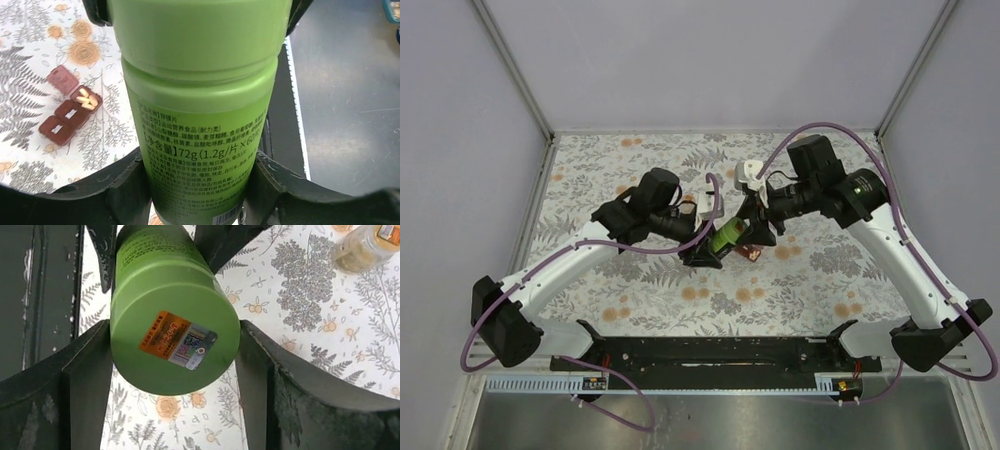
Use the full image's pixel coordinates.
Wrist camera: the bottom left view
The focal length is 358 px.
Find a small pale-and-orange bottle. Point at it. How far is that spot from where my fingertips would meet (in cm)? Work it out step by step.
Where the fingertips would meet: pixel (172, 331), depth: about 14.9 cm
Small pale-and-orange bottle: pixel (370, 243), depth: about 38.4 cm
Ahead = object depth - fingertip depth = 38.4 - 14.9 = 23.5 cm
Right of the fingertips: about 21.3 cm
Down from the fingertips: about -6.5 cm
Straight-line distance = sqrt(ahead^2 + right^2 + down^2) = sqrt(23.5^2 + 21.3^2 + (-6.5)^2) = 32.4 cm
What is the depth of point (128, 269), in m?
0.150
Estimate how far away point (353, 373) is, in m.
0.443
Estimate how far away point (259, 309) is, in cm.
46.0
